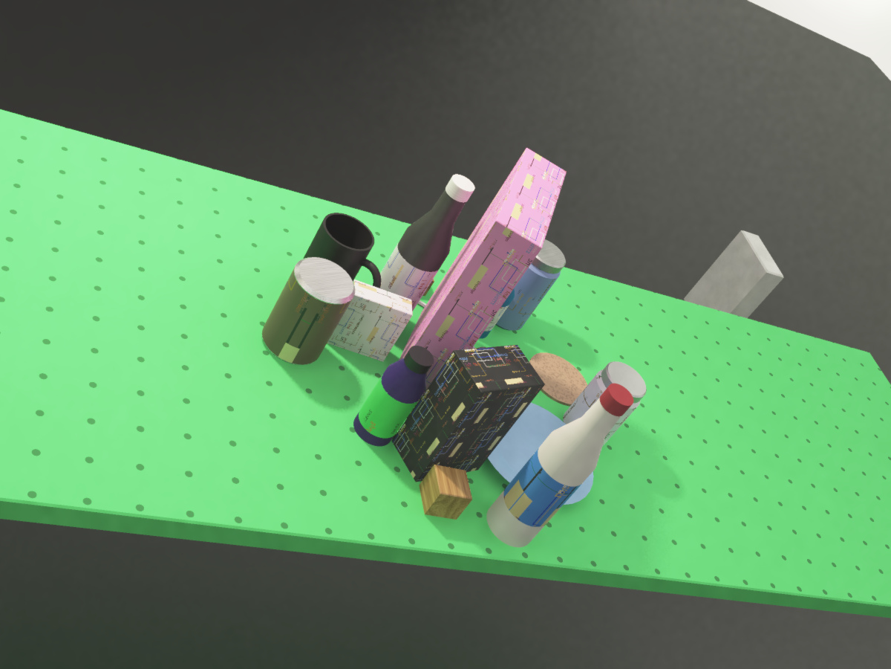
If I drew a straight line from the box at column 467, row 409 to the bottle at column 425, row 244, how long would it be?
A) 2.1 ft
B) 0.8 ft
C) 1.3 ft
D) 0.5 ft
B) 0.8 ft
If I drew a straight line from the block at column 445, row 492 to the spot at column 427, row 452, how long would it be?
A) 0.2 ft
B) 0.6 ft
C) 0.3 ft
A) 0.2 ft
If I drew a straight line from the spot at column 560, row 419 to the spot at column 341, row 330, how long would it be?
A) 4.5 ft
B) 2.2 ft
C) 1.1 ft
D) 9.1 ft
C) 1.1 ft
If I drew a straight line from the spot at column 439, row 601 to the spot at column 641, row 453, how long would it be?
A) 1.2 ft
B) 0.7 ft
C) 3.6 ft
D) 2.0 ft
D) 2.0 ft
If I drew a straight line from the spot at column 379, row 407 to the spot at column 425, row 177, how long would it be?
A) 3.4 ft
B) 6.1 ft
B) 6.1 ft
